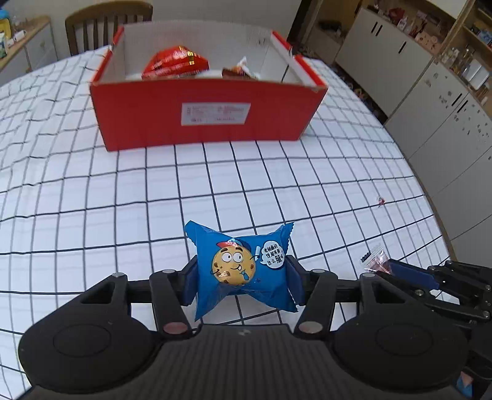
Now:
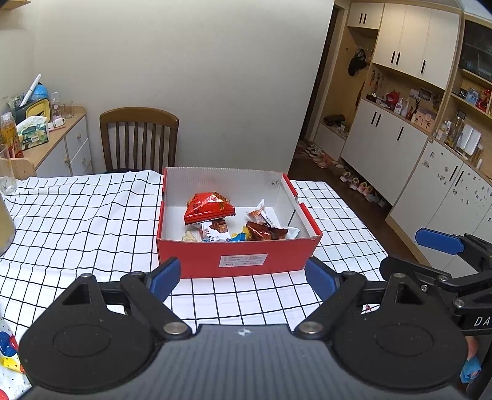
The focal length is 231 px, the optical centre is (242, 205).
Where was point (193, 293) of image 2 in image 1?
[146, 166]
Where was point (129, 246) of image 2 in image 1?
[74, 123]
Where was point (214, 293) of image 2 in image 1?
[176, 164]
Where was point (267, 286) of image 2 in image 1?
[251, 156]
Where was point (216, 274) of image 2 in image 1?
[179, 138]
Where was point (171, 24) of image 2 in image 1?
out of view
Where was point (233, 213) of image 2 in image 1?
[205, 68]
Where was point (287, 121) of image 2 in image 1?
[278, 10]
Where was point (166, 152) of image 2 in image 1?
hidden
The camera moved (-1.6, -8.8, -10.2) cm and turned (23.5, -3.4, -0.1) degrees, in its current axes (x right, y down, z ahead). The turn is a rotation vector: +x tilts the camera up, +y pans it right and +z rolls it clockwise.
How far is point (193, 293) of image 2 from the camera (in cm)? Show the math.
Match in image 1: (146, 166)
Lens distortion: too large to triangulate
Depth by eye ~ 36.2 cm
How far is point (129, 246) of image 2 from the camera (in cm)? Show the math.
Match in image 1: (74, 123)
Lens distortion: too large to triangulate
Depth by eye ~ 40.8 cm
